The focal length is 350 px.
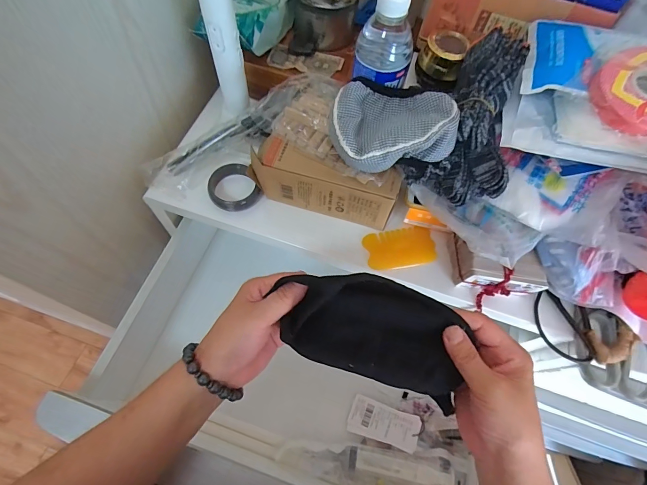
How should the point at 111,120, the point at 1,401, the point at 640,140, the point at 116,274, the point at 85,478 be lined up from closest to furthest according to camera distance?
the point at 85,478
the point at 640,140
the point at 111,120
the point at 116,274
the point at 1,401

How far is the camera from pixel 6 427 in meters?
1.237

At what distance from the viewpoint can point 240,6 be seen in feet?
1.491

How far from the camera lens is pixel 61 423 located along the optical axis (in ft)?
1.272

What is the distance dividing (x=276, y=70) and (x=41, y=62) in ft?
0.889

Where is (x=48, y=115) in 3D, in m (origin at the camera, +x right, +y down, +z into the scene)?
(-0.263, -0.121, 0.333)

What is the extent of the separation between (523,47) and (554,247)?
0.215 meters

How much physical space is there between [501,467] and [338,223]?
38.2 cm

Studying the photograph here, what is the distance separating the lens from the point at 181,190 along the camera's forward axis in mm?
466

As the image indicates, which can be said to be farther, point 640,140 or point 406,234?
point 406,234

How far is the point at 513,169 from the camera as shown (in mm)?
371

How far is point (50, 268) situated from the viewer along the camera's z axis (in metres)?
0.407

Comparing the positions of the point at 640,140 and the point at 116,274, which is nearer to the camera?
the point at 640,140

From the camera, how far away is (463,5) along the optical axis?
0.418 m

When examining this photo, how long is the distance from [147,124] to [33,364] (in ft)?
4.322

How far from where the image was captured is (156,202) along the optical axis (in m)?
0.482

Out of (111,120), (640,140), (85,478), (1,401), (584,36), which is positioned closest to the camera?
(85,478)

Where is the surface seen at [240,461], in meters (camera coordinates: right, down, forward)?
(-0.092, 0.244, 0.388)

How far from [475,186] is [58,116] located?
0.427m

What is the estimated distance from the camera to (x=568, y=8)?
390 millimetres

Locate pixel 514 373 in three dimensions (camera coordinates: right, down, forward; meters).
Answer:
(0.153, 0.105, 0.278)

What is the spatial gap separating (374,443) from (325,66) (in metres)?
0.547

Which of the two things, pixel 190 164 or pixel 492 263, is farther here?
pixel 190 164
